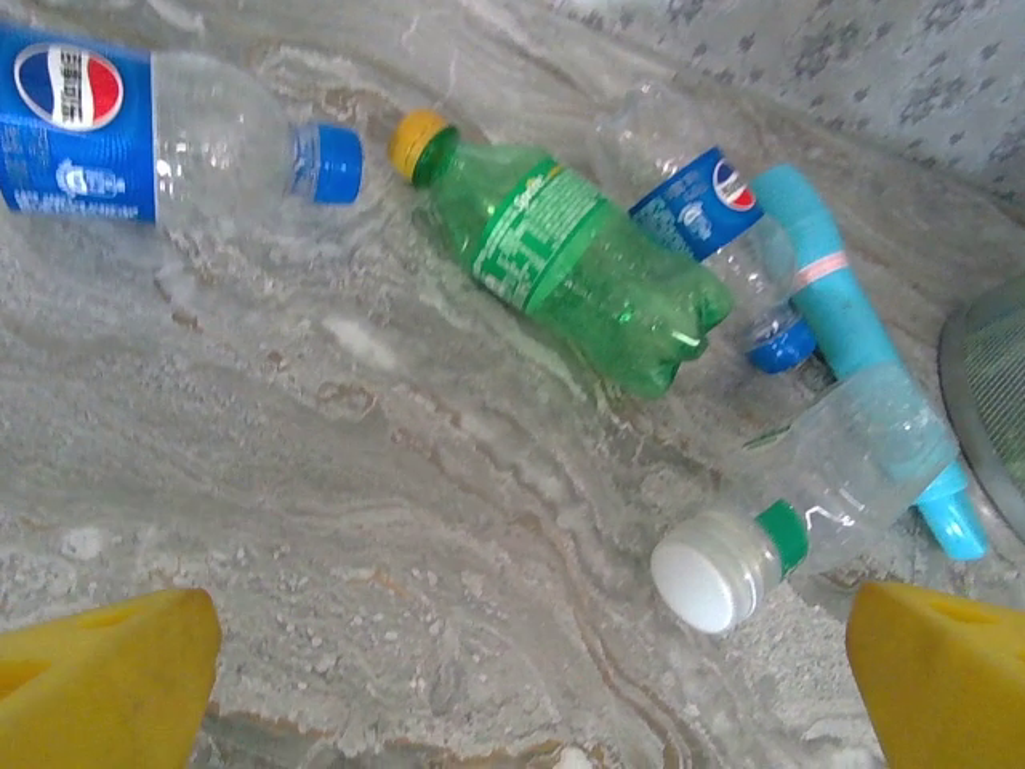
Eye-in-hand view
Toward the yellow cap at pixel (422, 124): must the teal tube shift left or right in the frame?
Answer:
left
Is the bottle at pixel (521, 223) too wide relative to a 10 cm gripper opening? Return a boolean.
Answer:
False
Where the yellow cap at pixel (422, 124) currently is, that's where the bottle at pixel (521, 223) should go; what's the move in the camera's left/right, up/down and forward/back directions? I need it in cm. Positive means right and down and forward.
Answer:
[-4.2, -4.8, 2.2]
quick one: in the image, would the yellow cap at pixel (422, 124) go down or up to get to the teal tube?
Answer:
down
